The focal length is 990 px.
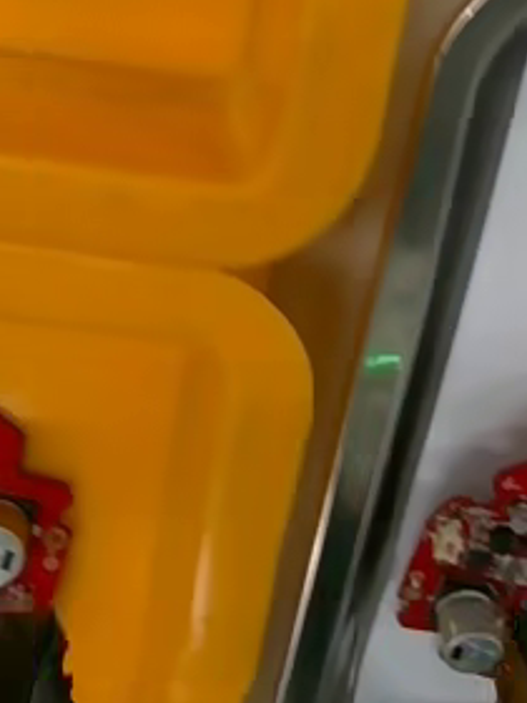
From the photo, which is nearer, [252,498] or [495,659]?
[252,498]

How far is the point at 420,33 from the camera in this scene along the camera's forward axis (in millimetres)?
221

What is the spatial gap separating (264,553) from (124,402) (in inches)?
2.87

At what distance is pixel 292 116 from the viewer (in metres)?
0.16

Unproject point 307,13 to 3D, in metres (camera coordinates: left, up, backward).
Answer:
(-0.007, 0.055, -0.155)

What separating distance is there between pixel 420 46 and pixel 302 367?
3.46 inches

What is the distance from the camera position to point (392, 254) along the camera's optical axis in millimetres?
213

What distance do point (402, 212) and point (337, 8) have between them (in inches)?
2.46

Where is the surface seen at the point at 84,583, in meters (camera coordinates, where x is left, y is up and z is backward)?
(0.049, -0.062, -0.285)

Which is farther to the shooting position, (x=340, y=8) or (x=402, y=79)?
(x=402, y=79)

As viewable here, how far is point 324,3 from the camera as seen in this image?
0.15 m

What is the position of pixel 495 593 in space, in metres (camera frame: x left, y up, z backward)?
(-0.064, -0.065, -0.285)

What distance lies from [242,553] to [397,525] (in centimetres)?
8.8

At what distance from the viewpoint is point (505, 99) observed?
22.4cm

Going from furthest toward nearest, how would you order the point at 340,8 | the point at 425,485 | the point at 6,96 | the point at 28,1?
the point at 425,485
the point at 28,1
the point at 6,96
the point at 340,8

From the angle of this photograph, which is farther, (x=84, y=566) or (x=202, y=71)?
(x=84, y=566)

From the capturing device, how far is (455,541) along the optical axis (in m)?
0.27

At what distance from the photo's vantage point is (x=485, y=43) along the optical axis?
19.5 cm

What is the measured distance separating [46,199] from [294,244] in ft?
0.14

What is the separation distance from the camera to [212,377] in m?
0.19

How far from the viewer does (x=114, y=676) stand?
301mm

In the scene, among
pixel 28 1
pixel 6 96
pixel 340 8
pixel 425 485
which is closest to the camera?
pixel 340 8

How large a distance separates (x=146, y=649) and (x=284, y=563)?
0.05 m
